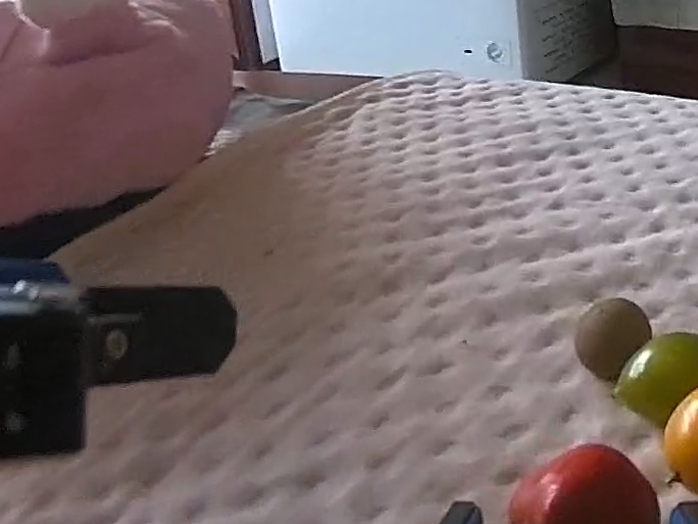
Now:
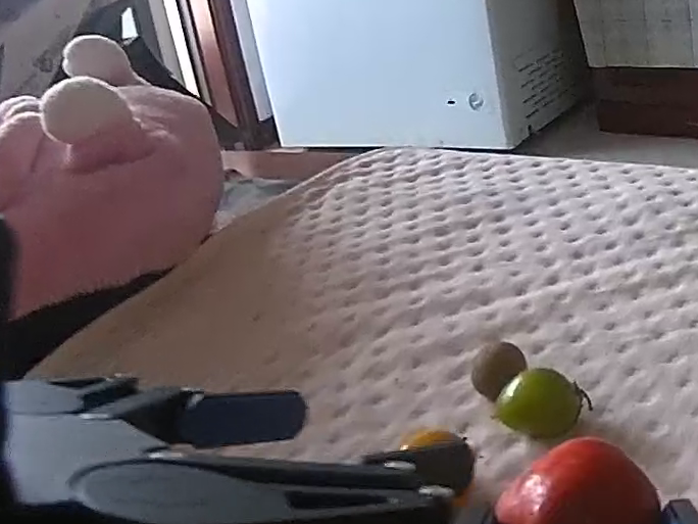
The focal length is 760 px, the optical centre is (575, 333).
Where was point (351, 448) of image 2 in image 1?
[408, 433]
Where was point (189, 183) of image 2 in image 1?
[191, 84]
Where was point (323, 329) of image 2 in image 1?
[359, 269]
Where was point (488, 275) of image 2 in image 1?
[570, 215]
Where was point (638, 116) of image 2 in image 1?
[663, 79]
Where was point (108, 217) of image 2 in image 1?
[89, 119]
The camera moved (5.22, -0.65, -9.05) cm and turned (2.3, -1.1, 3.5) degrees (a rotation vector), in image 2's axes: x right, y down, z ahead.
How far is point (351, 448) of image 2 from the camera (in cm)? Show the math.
Match in image 1: (408, 433)
Lens distortion: too large to triangulate
Depth by eye ≈ 31.8 cm
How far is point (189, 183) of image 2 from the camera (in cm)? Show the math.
Match in image 1: (191, 84)
Lens distortion: too large to triangulate
Depth by eye ≈ 46.6 cm
